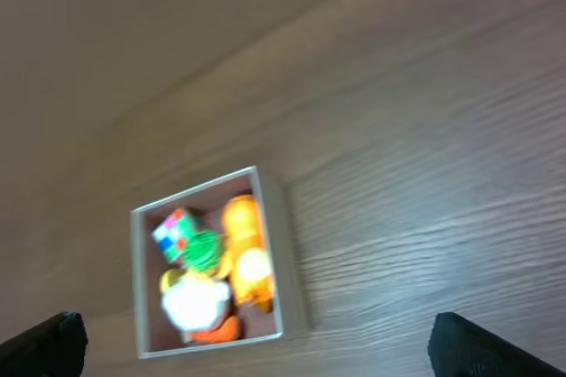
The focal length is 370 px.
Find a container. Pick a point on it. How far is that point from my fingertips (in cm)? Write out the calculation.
Where the fingertips would meet: pixel (251, 334), depth ≈ 9.5 cm
Container: pixel (281, 324), depth ≈ 37.1 cm
Ahead = object depth − fingertip depth = 37.1 − 9.5 = 27.6 cm
Right of the fingertips ≈ 3.0 cm
Down from the fingertips ≈ 9.2 cm
Total distance = √(ahead² + right² + down²) = √(27.6² + 3.0² + 9.2²) = 29.2 cm
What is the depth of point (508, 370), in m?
0.066
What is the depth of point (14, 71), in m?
0.572
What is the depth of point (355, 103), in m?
0.489
